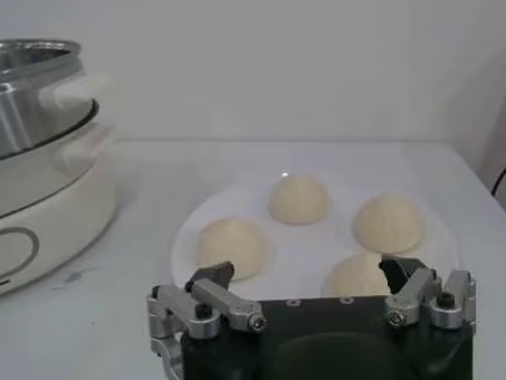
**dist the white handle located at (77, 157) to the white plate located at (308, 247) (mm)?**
Around 279 mm

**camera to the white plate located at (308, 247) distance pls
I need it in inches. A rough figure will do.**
Around 18 in

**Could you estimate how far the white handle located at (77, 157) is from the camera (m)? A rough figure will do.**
Around 0.40 m

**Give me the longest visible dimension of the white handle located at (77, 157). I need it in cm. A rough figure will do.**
Around 8 cm

